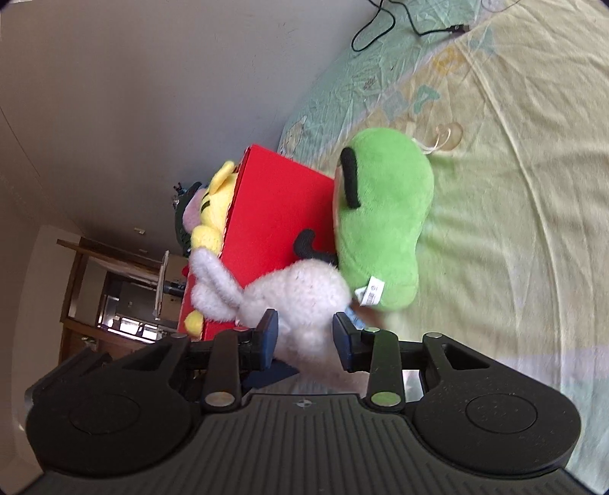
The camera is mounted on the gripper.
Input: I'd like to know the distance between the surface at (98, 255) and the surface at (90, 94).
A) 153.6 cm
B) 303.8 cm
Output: A
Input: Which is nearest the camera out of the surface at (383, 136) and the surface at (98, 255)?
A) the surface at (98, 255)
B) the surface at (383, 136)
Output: B
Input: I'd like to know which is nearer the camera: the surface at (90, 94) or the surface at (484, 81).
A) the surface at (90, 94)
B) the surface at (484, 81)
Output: B
